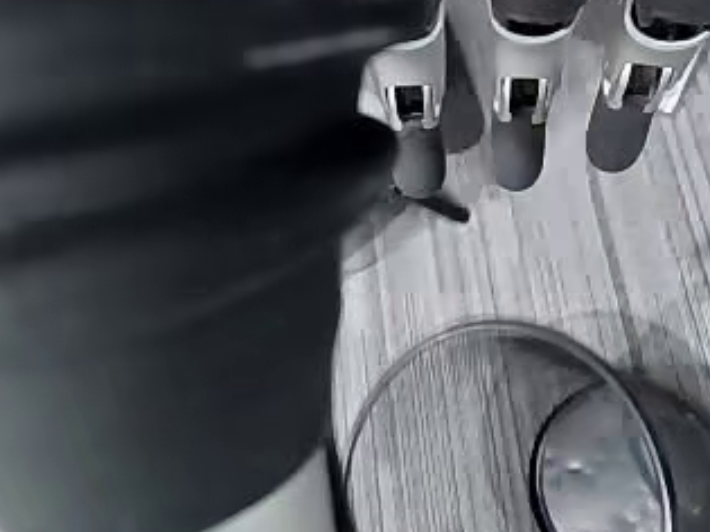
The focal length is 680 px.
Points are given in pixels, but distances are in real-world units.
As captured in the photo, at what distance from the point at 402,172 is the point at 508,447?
1.804 ft

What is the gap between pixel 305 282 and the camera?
62 millimetres

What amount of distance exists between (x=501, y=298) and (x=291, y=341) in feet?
2.060

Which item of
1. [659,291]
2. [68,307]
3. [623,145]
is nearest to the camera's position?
[68,307]

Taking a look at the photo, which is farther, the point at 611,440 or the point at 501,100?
the point at 611,440

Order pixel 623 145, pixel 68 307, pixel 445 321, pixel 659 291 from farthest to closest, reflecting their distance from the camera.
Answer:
pixel 445 321 → pixel 659 291 → pixel 623 145 → pixel 68 307

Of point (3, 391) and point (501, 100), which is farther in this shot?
point (501, 100)

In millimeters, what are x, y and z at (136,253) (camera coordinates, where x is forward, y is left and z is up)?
(52, 15, 1)

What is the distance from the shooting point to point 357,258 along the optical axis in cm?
81.8

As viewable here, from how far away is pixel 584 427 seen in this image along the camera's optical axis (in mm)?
587

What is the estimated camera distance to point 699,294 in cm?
54.3

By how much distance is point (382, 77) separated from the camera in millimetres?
124

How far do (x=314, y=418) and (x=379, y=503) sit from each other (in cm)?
70.4

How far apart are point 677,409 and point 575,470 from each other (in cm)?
10.7

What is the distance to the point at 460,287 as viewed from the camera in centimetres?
70.7

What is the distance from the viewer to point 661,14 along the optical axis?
0.101m

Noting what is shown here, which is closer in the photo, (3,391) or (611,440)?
(3,391)

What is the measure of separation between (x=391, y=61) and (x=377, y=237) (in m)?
0.680

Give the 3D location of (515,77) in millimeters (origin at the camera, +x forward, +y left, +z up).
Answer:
(125, -30, 36)

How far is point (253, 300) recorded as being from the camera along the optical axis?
0.059m

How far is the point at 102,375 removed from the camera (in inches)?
2.20

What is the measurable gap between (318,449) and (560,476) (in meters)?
0.580

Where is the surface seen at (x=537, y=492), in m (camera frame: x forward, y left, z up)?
(0.610, -0.164, -0.205)
